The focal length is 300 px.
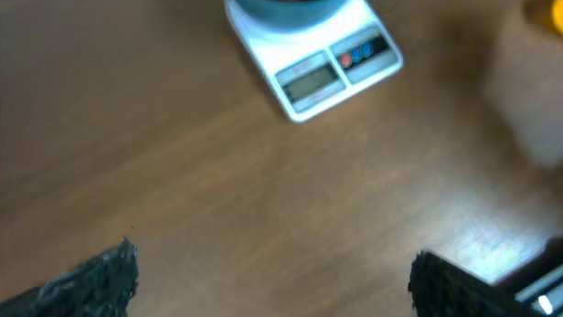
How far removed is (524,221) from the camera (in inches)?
12.47

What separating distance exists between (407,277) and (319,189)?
4.98 inches

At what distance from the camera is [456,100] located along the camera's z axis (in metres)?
0.348

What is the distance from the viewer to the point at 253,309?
0.298m

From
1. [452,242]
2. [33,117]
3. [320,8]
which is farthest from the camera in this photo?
[33,117]

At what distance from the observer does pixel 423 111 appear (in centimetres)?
34.4

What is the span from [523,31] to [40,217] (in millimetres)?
607

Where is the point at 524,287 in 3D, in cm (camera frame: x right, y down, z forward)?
(24.9, 13.2, 30.2)

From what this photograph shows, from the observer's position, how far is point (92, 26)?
14.63 inches

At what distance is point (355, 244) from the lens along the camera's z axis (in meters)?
0.312

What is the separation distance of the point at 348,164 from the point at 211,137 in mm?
157

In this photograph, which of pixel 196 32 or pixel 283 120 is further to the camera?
pixel 196 32

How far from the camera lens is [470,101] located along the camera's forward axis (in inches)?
13.67

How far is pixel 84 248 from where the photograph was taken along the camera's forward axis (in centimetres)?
31.0

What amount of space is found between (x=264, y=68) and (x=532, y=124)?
315 mm

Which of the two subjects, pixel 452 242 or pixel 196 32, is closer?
pixel 452 242

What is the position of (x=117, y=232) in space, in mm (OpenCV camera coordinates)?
(-176, 79, 314)

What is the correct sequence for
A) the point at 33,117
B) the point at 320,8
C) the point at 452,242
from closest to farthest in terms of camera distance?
the point at 320,8 < the point at 452,242 < the point at 33,117

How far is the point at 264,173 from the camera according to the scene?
12.93 inches

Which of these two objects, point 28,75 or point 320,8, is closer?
point 320,8

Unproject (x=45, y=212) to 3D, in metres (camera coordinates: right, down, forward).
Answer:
(-0.258, 0.059, 0.319)

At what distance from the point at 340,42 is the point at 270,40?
3.13 inches

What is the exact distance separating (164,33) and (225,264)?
288 millimetres
